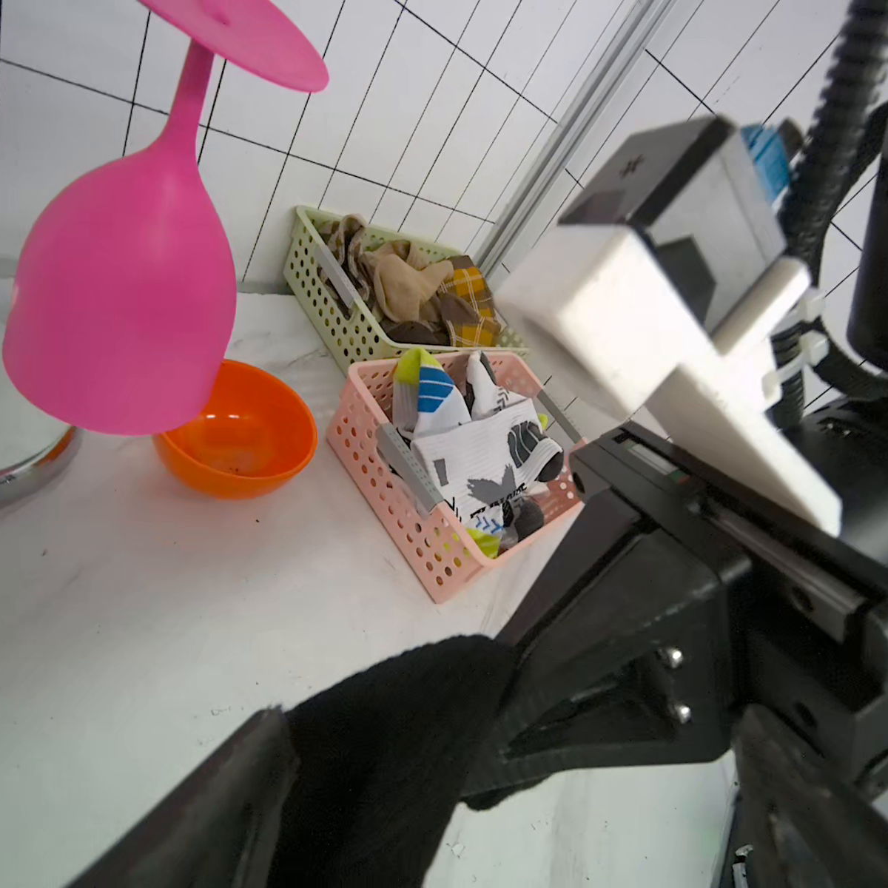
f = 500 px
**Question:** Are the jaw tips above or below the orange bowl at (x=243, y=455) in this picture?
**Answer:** Below

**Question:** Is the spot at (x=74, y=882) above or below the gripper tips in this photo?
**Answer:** Below

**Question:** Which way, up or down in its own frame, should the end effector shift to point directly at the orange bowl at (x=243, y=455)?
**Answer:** Down

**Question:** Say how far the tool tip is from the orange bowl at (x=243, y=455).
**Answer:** Around 36.7 cm

